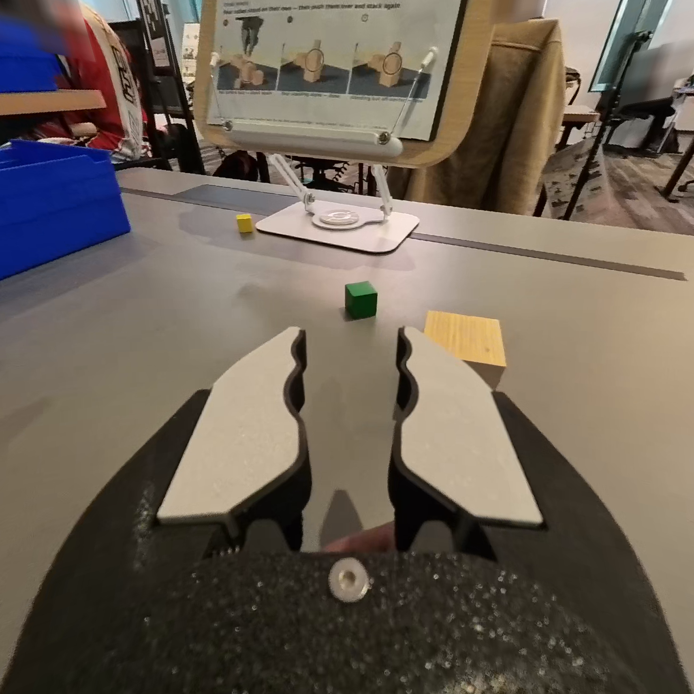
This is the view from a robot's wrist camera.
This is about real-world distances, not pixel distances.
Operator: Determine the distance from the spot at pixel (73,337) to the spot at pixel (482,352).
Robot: approx 342 millimeters
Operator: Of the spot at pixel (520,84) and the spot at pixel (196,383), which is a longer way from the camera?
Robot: The spot at pixel (520,84), it's more distant.
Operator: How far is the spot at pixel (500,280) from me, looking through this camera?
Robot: About 379 millimeters from the camera.
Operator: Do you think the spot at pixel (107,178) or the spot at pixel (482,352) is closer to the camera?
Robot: That would be the spot at pixel (482,352).
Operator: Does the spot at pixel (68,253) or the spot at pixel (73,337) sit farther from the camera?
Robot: It would be the spot at pixel (68,253).
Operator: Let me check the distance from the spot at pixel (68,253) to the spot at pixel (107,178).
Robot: Somewhere around 112 millimeters.
